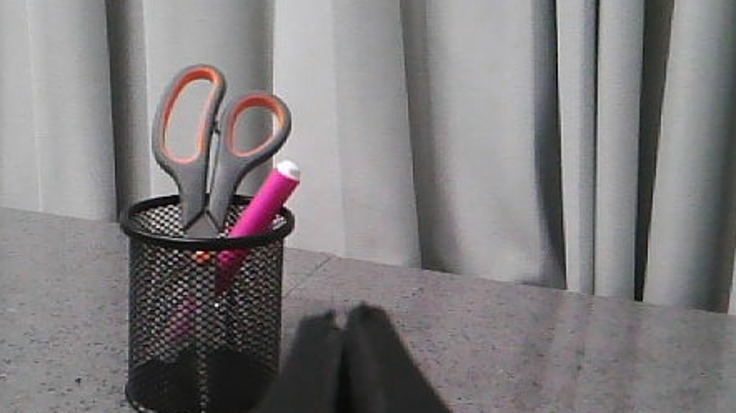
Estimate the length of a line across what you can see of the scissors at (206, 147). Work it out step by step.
Real size ~ 6.2 cm
Endpoints: (157, 114), (245, 174)
Size in the image = sqrt((245 - 157)**2 + (174 - 114)**2) = 107 px
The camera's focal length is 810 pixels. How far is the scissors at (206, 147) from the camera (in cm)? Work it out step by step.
Depth = focal length * real size / size in the image = 810 * 6.2 / 107 = 46.9 cm
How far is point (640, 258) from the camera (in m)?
0.645
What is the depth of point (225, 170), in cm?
46.6
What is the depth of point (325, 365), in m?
0.094
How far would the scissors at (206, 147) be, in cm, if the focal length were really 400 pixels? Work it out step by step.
Depth = focal length * real size / size in the image = 400 * 6.2 / 107 = 23.2 cm
